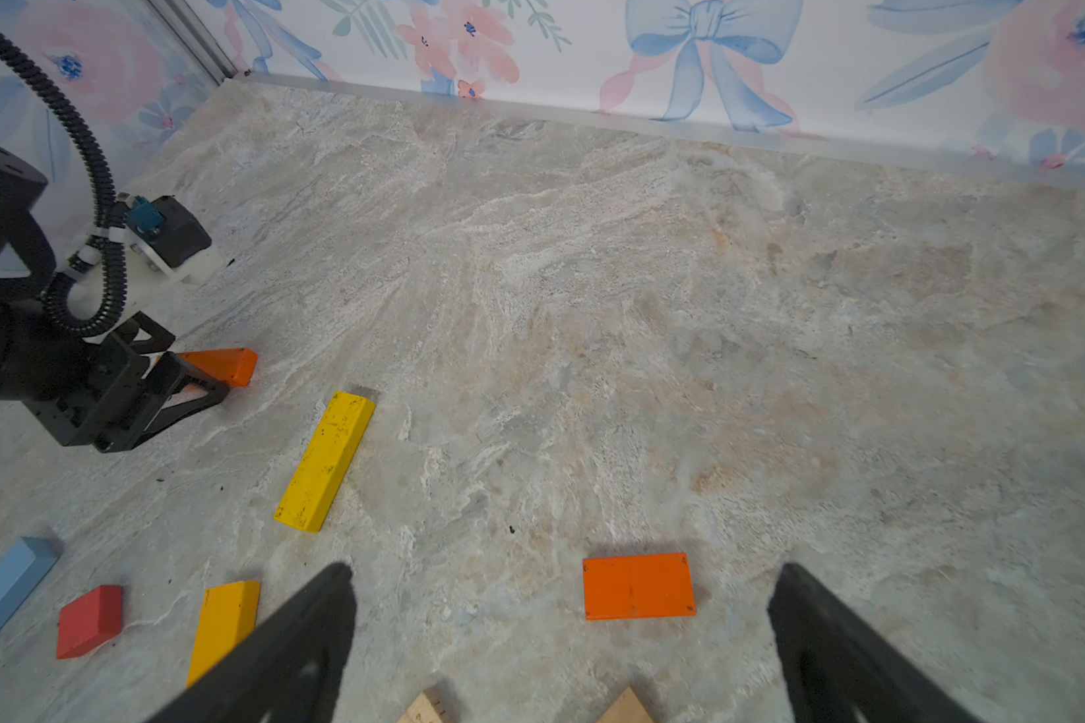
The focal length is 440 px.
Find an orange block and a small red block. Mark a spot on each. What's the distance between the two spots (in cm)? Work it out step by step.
Orange block: pixel (642, 586), depth: about 25.0 cm
Small red block: pixel (92, 617), depth: about 29.2 cm
Offset in the image plane: about 35.9 cm
Depth offset = 29.2 - 25.0 = 4.2 cm
Distance = sqrt(offset in the image plane^2 + depth offset^2) = sqrt(35.9^2 + 4.2^2) = 36.1 cm
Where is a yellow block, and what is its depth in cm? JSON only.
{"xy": [334, 443], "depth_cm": 32.0}
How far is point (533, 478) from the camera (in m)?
0.302
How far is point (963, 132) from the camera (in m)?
0.365
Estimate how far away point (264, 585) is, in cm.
29.8
